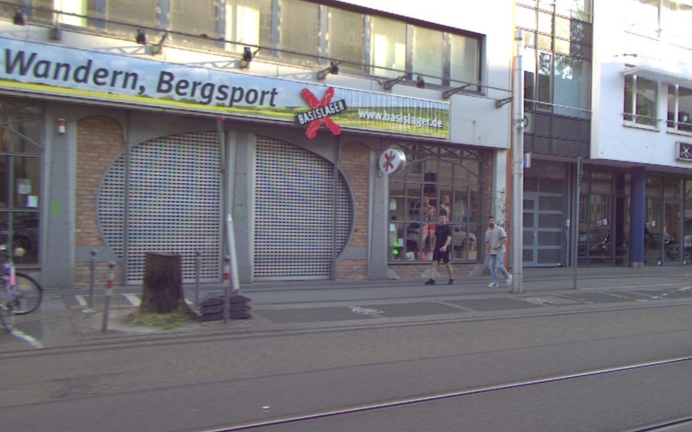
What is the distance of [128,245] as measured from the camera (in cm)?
1330

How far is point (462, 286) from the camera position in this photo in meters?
13.6

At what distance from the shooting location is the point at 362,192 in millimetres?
15802

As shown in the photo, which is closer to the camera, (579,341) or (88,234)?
(579,341)

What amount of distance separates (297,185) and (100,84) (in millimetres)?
4980

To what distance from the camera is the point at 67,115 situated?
12.5 metres

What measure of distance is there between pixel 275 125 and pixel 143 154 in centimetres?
310

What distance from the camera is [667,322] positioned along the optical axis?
9438mm

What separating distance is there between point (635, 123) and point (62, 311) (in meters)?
18.7

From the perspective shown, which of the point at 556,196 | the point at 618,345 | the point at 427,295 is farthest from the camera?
the point at 556,196

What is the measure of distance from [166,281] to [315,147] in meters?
6.74

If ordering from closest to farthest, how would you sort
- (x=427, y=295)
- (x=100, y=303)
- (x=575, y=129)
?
(x=100, y=303), (x=427, y=295), (x=575, y=129)

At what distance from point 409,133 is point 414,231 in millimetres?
4609

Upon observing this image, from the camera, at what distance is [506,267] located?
14857 millimetres

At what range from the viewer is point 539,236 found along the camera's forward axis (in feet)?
67.0

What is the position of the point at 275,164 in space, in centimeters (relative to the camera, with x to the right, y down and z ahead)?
(-173, -120, 1484)

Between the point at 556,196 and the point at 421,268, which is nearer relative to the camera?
the point at 421,268

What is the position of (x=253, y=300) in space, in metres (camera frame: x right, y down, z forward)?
(-1.67, 1.48, 10.95)

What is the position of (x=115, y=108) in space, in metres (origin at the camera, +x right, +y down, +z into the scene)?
(-4.83, -2.18, 12.89)

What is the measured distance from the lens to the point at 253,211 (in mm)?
14606

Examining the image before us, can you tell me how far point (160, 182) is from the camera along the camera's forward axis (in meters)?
13.6

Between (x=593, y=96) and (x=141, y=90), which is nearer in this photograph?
(x=141, y=90)

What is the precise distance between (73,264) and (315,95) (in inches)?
251
